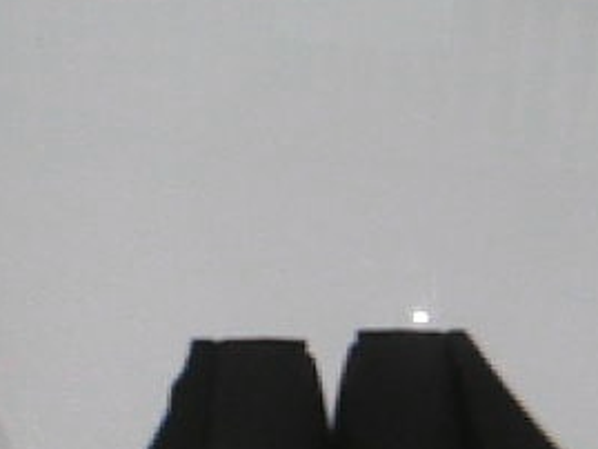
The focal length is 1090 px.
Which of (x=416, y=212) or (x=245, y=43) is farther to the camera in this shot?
(x=245, y=43)

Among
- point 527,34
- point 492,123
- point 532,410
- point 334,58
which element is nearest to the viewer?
point 532,410

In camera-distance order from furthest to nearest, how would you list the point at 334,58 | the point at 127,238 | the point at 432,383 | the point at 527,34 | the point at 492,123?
the point at 527,34 > the point at 334,58 > the point at 492,123 > the point at 127,238 > the point at 432,383

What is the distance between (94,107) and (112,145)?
4.8 centimetres

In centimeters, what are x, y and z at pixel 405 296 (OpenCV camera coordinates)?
(4.4, 2.9, 45.5)

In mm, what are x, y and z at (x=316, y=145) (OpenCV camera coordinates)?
(9, -41, 569)

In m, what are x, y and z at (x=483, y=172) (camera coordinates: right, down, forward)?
(0.093, -0.026, 0.549)

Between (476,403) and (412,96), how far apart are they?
0.536 meters

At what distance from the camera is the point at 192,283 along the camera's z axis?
1.495ft

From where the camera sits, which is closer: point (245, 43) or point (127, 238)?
point (127, 238)

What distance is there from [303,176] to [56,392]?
18.6 centimetres

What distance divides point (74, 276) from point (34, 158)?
0.110m

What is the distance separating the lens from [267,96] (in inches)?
24.33

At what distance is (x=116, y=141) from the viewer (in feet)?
1.849

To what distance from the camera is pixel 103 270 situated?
1.518 ft

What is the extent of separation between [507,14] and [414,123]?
0.196 meters

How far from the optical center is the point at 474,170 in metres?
0.551

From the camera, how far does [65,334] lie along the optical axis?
1.387 ft

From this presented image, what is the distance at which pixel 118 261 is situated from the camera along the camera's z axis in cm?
46.8

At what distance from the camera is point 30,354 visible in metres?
0.413

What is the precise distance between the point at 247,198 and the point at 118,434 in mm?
167

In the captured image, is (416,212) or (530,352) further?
(416,212)

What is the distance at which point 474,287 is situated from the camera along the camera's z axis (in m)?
0.463
